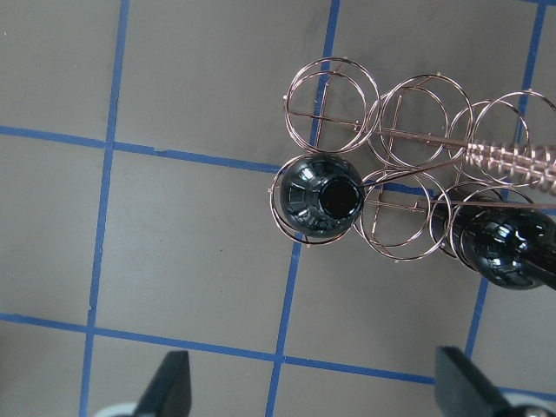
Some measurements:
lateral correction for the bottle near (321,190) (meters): right: 0.012
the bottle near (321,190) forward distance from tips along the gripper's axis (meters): 0.084
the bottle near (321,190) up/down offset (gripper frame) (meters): up: 0.062
